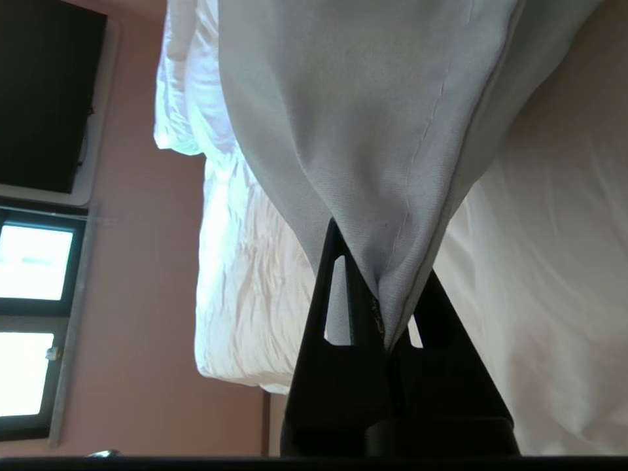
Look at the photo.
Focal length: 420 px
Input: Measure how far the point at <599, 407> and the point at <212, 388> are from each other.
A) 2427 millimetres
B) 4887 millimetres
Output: A) 2427 millimetres
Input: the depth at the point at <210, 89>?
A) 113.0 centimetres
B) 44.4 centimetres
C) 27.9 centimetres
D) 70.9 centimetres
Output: A) 113.0 centimetres
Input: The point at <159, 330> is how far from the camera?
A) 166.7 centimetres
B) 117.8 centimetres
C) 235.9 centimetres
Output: C) 235.9 centimetres
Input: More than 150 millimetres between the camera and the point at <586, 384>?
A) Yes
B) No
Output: A) Yes
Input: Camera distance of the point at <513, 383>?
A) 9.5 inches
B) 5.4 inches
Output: A) 9.5 inches
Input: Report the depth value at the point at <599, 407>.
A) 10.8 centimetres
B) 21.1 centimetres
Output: B) 21.1 centimetres
